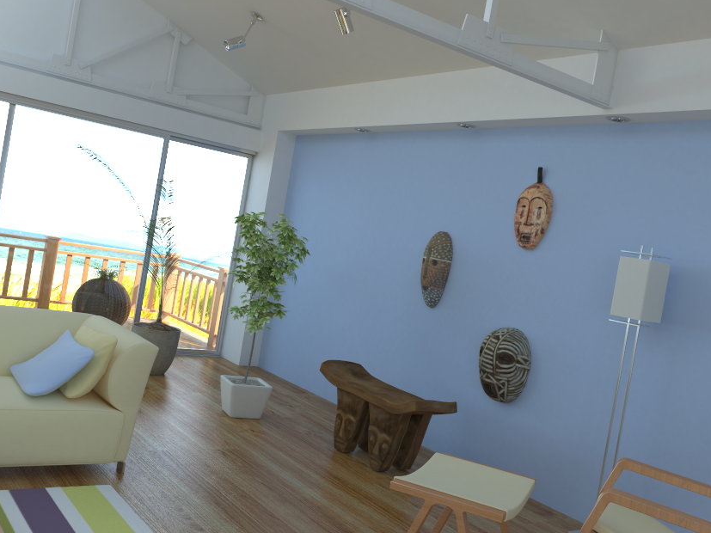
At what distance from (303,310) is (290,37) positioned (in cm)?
230

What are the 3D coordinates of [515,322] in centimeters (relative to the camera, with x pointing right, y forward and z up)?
(99, 470, -35)

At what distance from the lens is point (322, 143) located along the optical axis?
6735 mm

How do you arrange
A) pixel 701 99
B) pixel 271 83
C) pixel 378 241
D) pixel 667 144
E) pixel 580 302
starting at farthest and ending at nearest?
pixel 271 83 → pixel 378 241 → pixel 580 302 → pixel 667 144 → pixel 701 99

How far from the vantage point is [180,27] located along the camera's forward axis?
6.71 meters

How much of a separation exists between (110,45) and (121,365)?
3.80 m

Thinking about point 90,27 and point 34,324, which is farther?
point 90,27

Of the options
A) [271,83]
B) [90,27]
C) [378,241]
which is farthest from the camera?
[271,83]

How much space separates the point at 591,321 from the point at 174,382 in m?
3.23

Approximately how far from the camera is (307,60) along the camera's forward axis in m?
6.10

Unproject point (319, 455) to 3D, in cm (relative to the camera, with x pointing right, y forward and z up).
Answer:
(-22, 459, -113)

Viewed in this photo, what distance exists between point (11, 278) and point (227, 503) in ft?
11.7

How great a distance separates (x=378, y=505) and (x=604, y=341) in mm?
1511

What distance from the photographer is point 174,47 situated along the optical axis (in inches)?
264

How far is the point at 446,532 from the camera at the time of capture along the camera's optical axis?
144 inches

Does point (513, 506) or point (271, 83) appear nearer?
point (513, 506)

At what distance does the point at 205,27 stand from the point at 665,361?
15.0ft

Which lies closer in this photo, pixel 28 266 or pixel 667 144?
pixel 667 144

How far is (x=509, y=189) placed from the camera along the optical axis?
4873 mm

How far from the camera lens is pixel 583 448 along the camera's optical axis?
13.8 ft

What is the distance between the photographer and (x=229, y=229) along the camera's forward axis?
732 cm

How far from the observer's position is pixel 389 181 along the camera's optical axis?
5899 mm

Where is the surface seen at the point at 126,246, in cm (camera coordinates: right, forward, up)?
(-201, 671, 18)
